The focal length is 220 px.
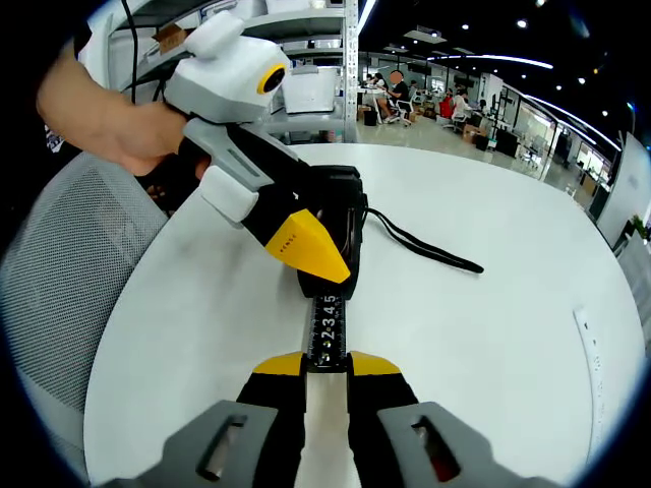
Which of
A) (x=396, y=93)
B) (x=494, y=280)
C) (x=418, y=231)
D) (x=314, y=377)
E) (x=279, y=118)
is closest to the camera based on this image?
(x=314, y=377)

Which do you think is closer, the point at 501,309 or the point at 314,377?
the point at 314,377

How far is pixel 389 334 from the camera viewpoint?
0.15m

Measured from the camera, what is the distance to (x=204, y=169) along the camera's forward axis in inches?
4.45

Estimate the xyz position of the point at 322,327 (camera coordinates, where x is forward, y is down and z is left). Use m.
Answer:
(0.129, 0.048, 0.004)

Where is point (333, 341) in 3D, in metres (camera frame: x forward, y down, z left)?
(0.121, 0.054, -0.002)

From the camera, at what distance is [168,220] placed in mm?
270

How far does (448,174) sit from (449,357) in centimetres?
34.0

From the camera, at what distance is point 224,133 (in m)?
0.13

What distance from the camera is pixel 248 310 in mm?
163

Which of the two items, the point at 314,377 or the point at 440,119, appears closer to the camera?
the point at 314,377

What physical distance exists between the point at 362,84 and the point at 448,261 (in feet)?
15.03

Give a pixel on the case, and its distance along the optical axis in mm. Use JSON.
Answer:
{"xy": [336, 208], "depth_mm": 142}

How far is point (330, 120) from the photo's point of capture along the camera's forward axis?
0.81 m

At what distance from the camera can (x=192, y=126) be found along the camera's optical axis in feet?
0.34

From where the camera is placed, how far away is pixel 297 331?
0.494 ft

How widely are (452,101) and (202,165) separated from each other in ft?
17.71
